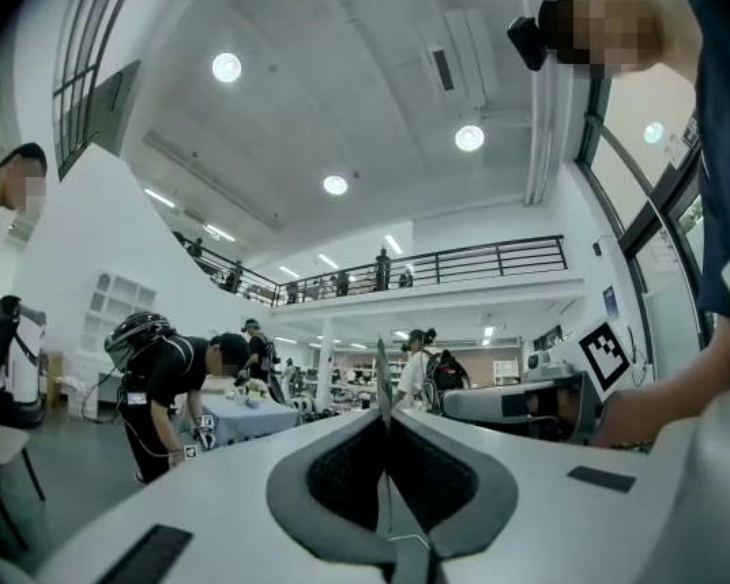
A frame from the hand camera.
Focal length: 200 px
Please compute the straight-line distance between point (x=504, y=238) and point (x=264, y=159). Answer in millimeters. around 6782mm
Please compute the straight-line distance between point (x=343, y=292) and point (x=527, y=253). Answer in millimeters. around 5050mm
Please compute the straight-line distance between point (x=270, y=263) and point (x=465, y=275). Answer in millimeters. around 7526mm
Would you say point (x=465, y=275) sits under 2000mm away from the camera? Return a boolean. false
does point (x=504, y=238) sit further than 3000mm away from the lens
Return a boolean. true
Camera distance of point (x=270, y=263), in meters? around 8.449m
